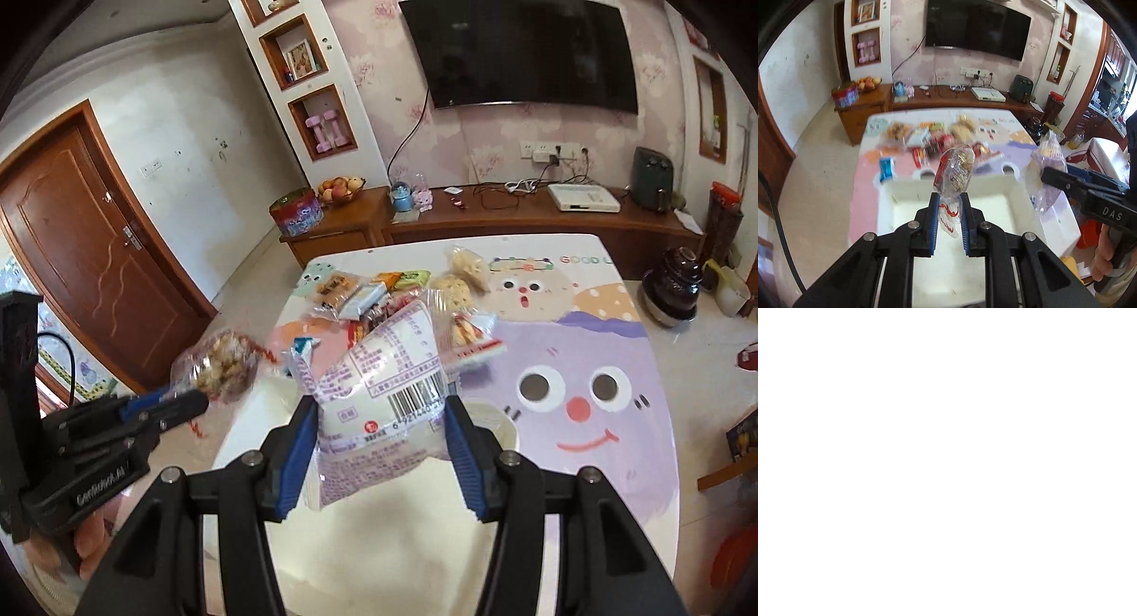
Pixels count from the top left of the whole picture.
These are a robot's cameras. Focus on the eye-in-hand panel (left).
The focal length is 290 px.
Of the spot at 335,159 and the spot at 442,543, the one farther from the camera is the spot at 335,159.
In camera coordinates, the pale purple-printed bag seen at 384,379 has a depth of eleven centimetres.
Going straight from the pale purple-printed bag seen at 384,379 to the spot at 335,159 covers one hundred fifty-eight centimetres.
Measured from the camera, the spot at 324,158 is one hundred thirty-eight centimetres away.
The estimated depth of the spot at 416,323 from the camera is twelve centimetres.
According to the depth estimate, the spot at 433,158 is one hundred thirty-five centimetres from the camera.
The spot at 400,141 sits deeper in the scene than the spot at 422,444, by one hundred twenty-one centimetres.
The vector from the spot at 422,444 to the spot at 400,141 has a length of one hundred fifty-nine centimetres.
